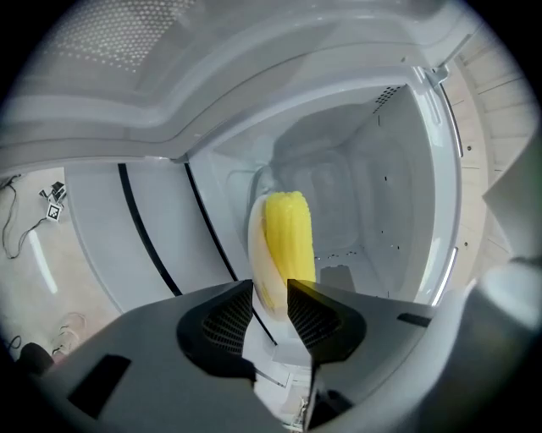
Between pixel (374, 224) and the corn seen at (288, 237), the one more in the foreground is the corn seen at (288, 237).
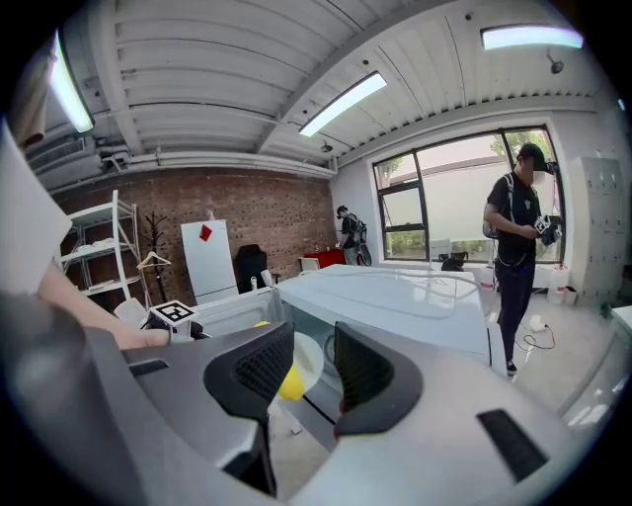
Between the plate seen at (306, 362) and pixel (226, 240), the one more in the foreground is the plate seen at (306, 362).
